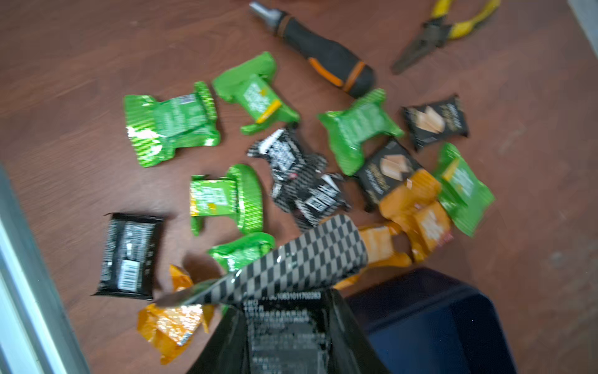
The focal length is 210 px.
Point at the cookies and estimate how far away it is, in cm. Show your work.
Pixel: (172, 126)
Endpoints: (127, 133), (217, 116)
Size in pixels = √((217 - 127)² + (133 - 116)²) = 92 px
True size ≈ 8.6 cm
Distance from the camera = focal length · true size / size in pixels = 210 · 8.6 / 92 = 19.6 cm
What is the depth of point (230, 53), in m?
0.23
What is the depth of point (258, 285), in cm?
7.1
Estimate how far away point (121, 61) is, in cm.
21.6
